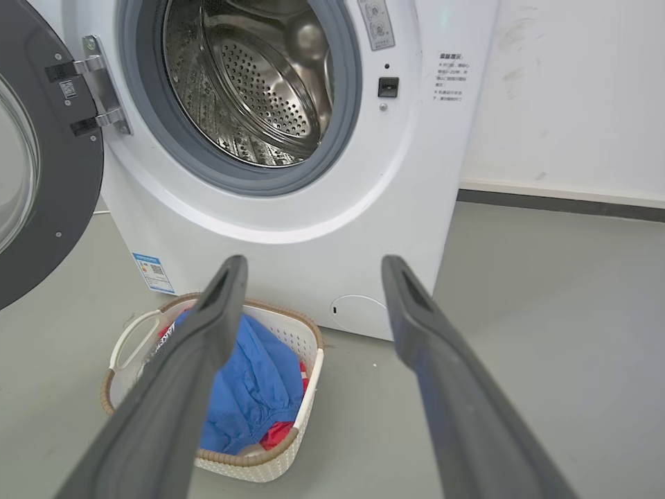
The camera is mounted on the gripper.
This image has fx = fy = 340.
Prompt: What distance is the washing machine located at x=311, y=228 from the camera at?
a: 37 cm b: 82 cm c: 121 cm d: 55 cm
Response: d

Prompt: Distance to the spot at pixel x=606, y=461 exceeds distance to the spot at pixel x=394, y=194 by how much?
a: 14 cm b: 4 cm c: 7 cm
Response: c

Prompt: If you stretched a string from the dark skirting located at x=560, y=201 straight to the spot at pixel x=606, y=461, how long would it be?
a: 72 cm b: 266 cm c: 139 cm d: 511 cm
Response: a

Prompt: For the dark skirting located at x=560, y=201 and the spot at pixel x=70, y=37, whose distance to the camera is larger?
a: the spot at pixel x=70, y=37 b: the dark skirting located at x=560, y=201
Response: b

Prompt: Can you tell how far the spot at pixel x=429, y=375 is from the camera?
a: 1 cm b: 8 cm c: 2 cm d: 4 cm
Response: b

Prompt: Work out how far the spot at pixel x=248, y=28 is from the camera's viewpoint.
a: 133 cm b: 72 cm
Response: b

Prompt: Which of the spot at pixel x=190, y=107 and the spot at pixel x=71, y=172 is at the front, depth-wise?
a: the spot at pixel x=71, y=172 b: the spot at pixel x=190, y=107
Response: a

